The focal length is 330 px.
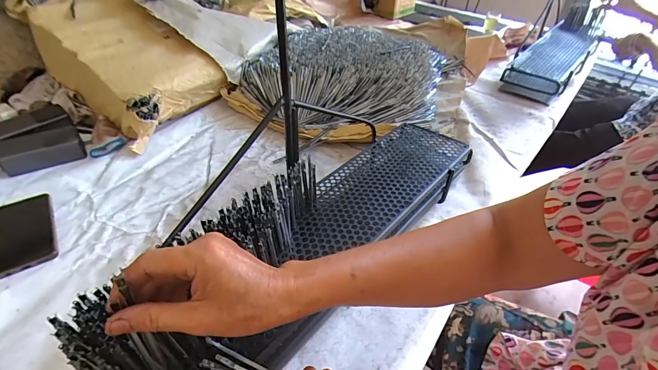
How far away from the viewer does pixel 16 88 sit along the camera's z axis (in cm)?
80.4

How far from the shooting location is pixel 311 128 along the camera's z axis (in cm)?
75.7

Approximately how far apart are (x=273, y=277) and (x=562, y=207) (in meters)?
0.229

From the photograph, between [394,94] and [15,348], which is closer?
[15,348]

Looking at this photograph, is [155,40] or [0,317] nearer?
[0,317]

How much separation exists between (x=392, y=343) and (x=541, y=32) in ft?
4.261

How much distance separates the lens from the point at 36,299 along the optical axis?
439 millimetres

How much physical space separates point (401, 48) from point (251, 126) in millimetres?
498

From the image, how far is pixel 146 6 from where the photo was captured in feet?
2.677

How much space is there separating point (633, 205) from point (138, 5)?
1011 mm

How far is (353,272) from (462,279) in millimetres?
107

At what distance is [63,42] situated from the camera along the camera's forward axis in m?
0.717

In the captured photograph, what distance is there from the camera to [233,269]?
23.3 cm

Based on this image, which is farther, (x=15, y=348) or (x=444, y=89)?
(x=444, y=89)

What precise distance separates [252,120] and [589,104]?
109.7 cm

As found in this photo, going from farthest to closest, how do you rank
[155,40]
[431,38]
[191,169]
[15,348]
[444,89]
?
1. [431,38]
2. [444,89]
3. [155,40]
4. [191,169]
5. [15,348]

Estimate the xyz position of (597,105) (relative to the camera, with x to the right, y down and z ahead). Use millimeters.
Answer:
(889, -264, 1085)

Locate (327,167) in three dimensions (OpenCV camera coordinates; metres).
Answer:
(-0.004, -0.038, 0.685)

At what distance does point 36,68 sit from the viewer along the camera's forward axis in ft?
2.725

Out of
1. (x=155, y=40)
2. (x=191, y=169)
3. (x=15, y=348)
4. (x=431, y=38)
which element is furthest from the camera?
(x=431, y=38)

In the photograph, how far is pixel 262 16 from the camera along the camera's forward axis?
1.001 meters

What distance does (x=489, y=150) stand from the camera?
707 mm

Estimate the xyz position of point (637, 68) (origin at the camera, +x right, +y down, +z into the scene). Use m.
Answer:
(1.829, -0.693, 1.946)
